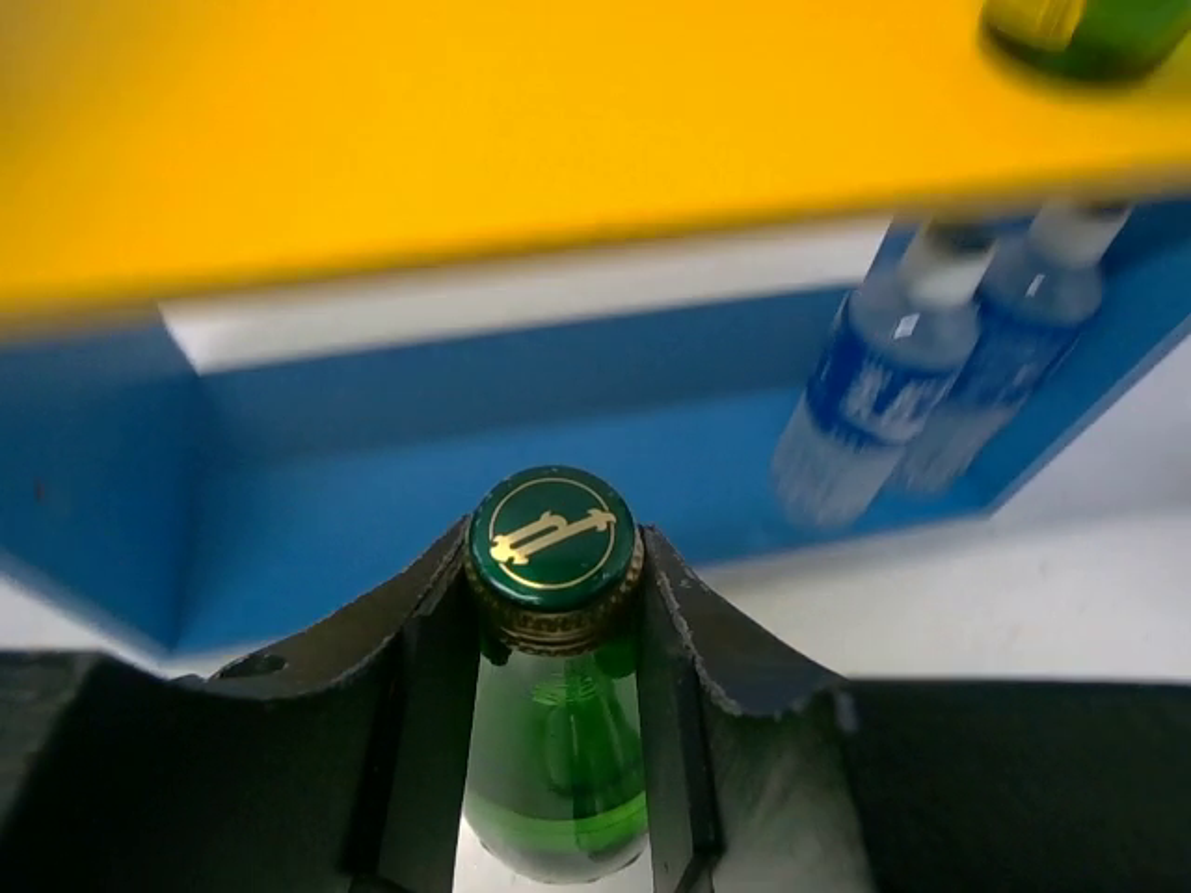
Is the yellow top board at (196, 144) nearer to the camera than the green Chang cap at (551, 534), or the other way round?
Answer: green Chang cap
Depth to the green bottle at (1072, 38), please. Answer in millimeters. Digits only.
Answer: 226
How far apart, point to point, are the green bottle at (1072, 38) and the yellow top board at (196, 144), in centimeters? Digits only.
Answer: 27.0
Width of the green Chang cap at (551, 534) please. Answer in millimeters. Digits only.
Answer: 28
